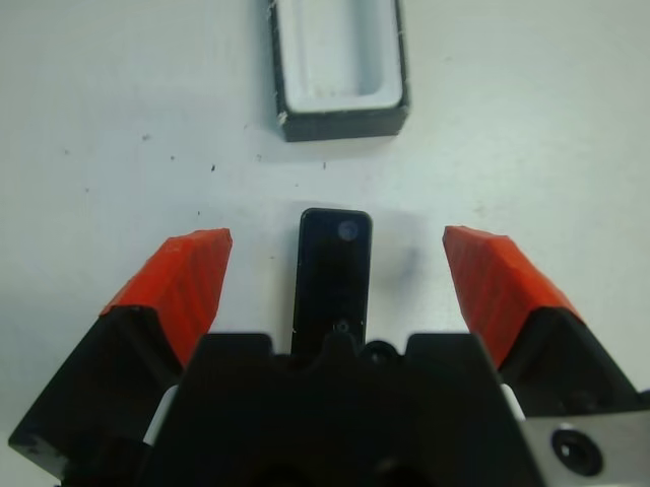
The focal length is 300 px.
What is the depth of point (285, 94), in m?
0.108
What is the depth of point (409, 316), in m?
0.128
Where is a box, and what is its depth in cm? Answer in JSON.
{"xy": [337, 61], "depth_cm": 12.7}
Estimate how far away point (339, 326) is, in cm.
11.3
